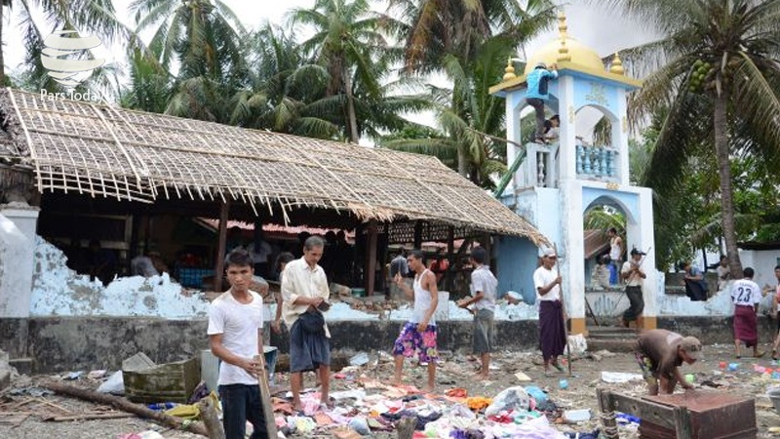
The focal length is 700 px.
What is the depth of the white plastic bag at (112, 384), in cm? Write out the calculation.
Edges: (96, 390), (124, 390)
Physical size ~ 28.0 cm
Size in pixels = 124 - 96 = 28 px
Depth = focal length * physical size / size in pixels = 700 * 28.0 / 28 = 700.0 cm
